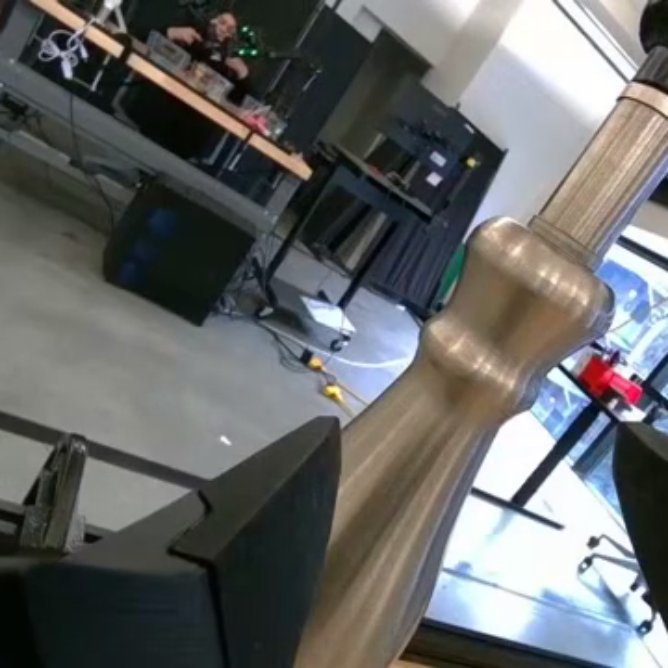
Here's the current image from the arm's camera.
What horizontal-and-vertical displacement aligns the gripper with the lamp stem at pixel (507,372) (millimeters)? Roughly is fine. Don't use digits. Ten millimetres right / one millimetre up
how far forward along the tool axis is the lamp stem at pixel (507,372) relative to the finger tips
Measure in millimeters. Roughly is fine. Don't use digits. Thirty-one millimetres
